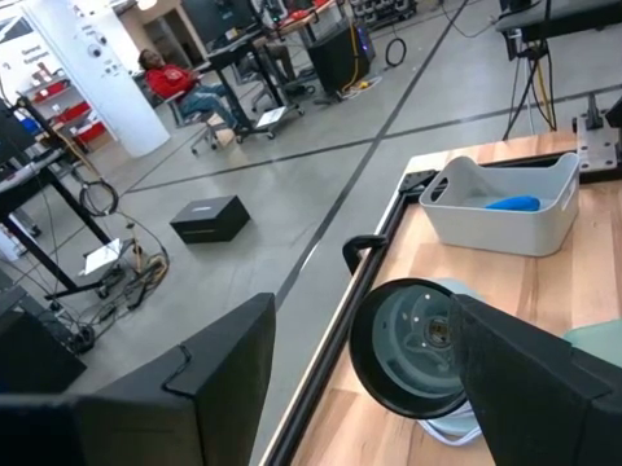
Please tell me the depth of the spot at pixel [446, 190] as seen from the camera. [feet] approximately 2.2 ft
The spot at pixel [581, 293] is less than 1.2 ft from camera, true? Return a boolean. false
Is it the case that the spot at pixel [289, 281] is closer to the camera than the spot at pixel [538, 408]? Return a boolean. false
